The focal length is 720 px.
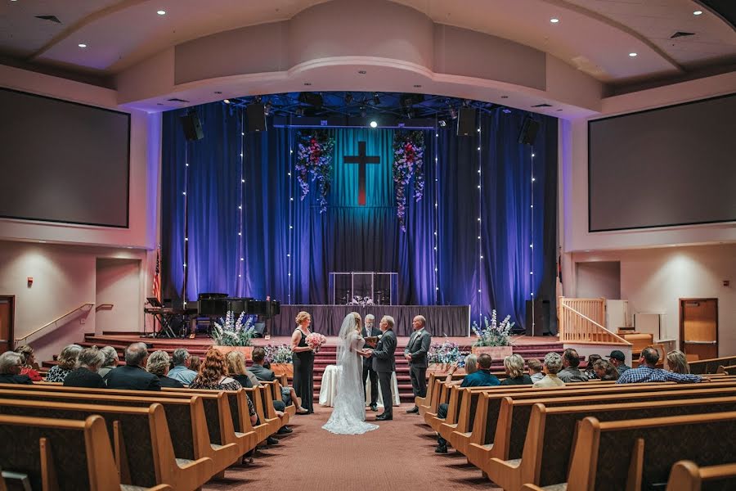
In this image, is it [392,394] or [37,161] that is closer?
[392,394]

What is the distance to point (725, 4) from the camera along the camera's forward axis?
10023 mm

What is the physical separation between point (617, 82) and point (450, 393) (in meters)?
10.9

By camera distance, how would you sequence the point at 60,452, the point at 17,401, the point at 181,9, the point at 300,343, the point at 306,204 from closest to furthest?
the point at 60,452
the point at 17,401
the point at 300,343
the point at 181,9
the point at 306,204

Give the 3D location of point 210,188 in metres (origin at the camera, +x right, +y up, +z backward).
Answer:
(-3.76, 1.36, -17.17)

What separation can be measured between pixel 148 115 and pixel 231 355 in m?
10.7

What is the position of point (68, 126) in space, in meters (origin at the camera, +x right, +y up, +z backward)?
(-5.95, 2.36, -14.28)

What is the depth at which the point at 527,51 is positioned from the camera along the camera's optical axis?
47.0ft

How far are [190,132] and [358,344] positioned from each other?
26.7ft

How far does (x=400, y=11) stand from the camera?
13.0m

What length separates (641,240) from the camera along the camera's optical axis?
47.7ft

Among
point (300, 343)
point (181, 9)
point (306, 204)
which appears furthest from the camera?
point (306, 204)

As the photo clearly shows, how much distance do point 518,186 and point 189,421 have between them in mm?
14328

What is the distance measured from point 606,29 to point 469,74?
2.57 meters

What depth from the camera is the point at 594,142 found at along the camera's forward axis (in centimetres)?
1548

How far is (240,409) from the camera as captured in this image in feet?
18.2

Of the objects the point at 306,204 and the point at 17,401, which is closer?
the point at 17,401

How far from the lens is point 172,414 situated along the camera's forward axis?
424cm

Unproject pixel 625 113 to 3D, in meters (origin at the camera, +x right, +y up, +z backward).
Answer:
(5.36, 2.75, -14.99)

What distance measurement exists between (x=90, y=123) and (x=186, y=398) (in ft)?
37.9

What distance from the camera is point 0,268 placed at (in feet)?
45.4

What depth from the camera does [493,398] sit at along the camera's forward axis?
191 inches

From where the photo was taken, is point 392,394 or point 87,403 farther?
point 392,394
